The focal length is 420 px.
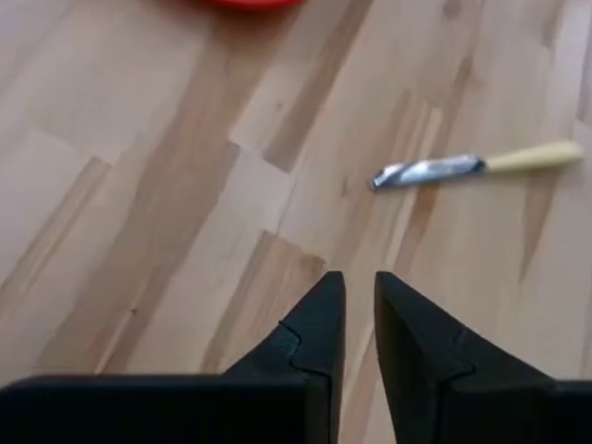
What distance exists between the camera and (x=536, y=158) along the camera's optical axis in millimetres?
329

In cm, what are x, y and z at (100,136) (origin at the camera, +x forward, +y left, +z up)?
(23.6, 10.6, 4.7)

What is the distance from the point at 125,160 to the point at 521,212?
287 mm

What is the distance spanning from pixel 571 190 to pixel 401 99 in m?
0.177

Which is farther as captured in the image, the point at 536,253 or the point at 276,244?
the point at 536,253

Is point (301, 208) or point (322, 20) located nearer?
point (301, 208)

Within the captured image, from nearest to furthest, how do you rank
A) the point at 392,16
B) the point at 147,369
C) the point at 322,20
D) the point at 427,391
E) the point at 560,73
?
the point at 427,391, the point at 147,369, the point at 322,20, the point at 392,16, the point at 560,73

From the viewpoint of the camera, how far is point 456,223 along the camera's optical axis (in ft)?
0.983

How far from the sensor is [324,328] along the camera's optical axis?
7.4cm

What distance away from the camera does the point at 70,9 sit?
0.817ft

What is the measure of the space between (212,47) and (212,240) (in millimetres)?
125

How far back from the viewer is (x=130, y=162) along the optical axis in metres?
0.238

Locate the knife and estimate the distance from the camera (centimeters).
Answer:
(479,166), 31.6 centimeters

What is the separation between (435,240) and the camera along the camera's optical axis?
11.42 inches

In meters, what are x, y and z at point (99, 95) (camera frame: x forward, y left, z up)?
(0.242, 0.109, 0.070)

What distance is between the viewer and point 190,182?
0.246 meters

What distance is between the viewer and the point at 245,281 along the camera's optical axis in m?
0.242

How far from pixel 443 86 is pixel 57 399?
346mm
